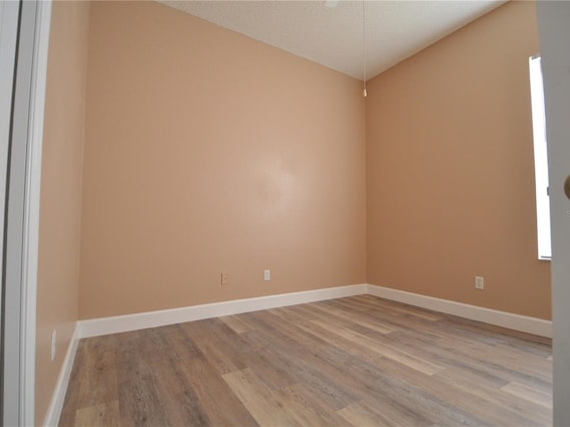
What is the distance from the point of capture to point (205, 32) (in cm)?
285

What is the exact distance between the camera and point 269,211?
317 cm

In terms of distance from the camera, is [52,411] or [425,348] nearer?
[52,411]

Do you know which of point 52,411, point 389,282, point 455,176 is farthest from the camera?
point 389,282

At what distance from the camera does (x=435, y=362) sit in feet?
6.04

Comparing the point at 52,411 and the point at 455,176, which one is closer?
the point at 52,411

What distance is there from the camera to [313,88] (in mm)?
3594

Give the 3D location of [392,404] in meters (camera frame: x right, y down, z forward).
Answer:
(0.53, 0.95, 1.40)

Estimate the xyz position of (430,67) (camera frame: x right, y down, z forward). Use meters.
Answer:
(1.67, -1.67, 3.22)

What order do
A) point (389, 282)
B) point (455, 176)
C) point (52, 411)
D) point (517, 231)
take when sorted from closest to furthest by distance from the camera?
1. point (52, 411)
2. point (517, 231)
3. point (455, 176)
4. point (389, 282)

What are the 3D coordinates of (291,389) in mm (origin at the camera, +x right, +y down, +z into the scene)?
(32, 959, 1522)

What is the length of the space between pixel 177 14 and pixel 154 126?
45.5 inches

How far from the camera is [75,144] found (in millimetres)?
1865

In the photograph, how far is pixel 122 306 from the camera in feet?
7.70

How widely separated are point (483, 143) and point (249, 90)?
2.44 m

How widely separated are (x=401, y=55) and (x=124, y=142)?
129 inches

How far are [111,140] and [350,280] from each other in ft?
10.4

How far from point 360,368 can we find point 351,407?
1.35ft

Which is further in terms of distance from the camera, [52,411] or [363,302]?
[363,302]

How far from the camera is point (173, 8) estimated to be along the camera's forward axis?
268 centimetres

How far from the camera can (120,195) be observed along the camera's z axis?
239 centimetres

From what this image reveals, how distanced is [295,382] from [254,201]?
6.19 ft

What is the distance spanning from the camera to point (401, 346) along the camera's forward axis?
209 centimetres
